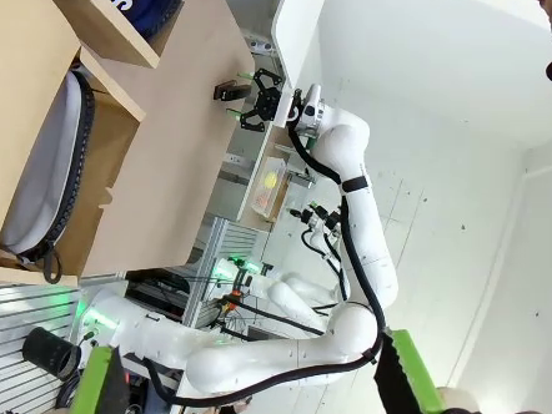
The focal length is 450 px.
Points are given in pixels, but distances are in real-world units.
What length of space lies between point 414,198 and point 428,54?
1257 millimetres

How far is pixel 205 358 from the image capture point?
95.0cm

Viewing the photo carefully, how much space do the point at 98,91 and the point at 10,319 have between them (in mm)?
526

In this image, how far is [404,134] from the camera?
150.83 inches

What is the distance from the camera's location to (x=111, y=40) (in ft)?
1.555

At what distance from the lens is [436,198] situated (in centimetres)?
373.1

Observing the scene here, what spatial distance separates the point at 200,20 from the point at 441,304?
11.128ft

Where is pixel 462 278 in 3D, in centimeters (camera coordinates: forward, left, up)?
(360.6, -159.5, -58.5)

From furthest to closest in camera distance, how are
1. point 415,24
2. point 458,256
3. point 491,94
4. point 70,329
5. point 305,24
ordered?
point 458,256
point 491,94
point 415,24
point 305,24
point 70,329

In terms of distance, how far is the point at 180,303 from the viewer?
2622 millimetres

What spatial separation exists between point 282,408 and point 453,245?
1.973m

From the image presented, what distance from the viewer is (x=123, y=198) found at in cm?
75.2

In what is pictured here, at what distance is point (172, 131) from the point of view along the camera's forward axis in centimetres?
86.0

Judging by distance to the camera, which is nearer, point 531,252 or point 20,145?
point 20,145

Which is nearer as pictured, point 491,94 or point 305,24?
point 305,24

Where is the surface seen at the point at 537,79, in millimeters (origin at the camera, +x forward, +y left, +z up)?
(2758, -1859, 916)

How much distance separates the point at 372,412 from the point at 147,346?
2.924 metres

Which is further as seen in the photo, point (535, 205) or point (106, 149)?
point (535, 205)

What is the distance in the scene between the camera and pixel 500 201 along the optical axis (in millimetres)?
3653

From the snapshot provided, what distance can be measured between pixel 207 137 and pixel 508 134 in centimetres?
341.7

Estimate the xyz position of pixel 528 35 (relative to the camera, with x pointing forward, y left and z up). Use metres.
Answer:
(2.403, -1.600, 1.083)

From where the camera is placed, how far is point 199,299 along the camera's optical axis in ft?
6.829

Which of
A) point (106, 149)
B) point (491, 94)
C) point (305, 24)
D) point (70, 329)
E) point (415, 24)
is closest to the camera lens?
point (106, 149)
